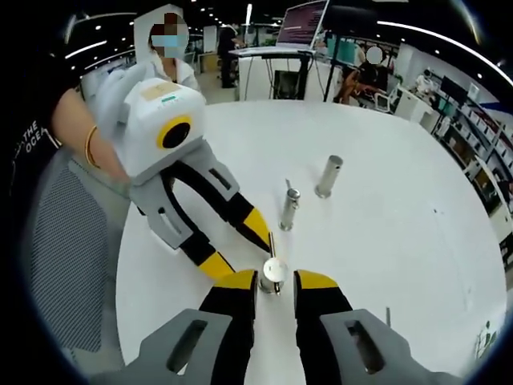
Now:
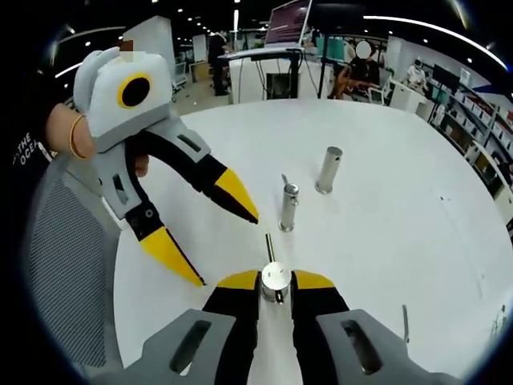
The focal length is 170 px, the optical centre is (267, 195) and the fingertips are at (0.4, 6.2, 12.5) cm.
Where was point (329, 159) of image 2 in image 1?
[330, 167]
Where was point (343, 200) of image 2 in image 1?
[341, 205]
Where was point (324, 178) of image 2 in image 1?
[324, 183]
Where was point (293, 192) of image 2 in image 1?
[295, 197]
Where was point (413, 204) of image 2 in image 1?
[407, 213]
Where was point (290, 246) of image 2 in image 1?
[288, 243]
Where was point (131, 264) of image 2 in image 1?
[138, 253]
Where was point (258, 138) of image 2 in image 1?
[264, 138]
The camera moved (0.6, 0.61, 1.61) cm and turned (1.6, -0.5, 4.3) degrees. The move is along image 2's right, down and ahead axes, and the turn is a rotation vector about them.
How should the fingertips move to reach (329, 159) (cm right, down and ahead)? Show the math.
Same point in image 1: (330, 167)
Lens distortion: small
Without the rotation = (330, 167) rotated by (-1.6, 0.5, -4.3) degrees = (329, 167)
Shift in y = 167 - 159 = 8 px, too small to triangulate
Depth by eye ~ 18.9 cm
Right of the camera ~ 7.3 cm
Down from the camera ~ -4.3 cm
From the fingertips = (right, down, depth) - fingertips = (7.3, -4.3, 18.9) - (0.4, 6.2, 12.5) = (6.9, -10.5, 6.4) cm
If I closed now, would that point be between the fingertips? no
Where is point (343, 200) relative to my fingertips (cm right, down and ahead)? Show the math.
Same point in image 1: (341, 205)
Lens distortion: small
Without the rotation = (341, 205) rotated by (-1.6, 0.5, -4.3) degrees = (344, 204)
Shift in y = 204 - 200 = 4 px, too small to triangulate
Depth by eye ~ 21.7 cm
Right of the camera ~ 10.4 cm
Down from the camera ~ 0.7 cm
From the fingertips = (right, down, depth) - fingertips = (10.4, 0.7, 21.7) - (0.4, 6.2, 12.5) = (10.0, -5.5, 9.2) cm
If I closed now, would that point be between the fingertips? no
